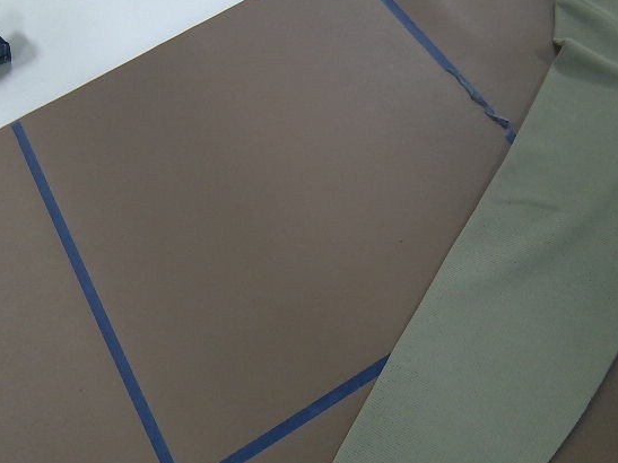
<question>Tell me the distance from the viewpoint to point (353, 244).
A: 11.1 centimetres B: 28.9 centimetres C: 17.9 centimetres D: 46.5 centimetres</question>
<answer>D: 46.5 centimetres</answer>
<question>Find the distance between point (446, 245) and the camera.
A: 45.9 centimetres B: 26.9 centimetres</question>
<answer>A: 45.9 centimetres</answer>
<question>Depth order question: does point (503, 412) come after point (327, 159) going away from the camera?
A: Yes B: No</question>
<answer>B: No</answer>
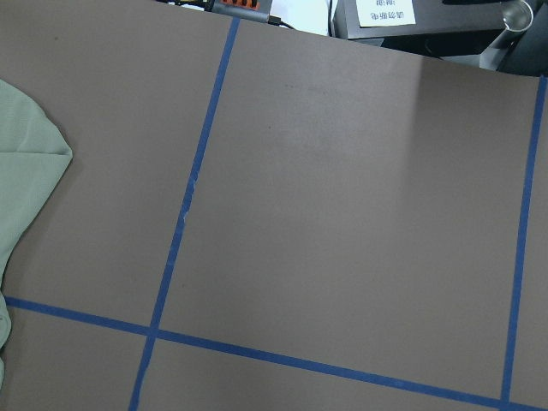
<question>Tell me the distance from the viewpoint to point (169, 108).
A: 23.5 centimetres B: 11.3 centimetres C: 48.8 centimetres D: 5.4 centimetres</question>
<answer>C: 48.8 centimetres</answer>
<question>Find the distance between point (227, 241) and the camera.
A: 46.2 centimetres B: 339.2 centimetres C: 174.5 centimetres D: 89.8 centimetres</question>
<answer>A: 46.2 centimetres</answer>
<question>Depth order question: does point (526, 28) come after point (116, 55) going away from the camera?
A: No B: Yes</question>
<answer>B: Yes</answer>
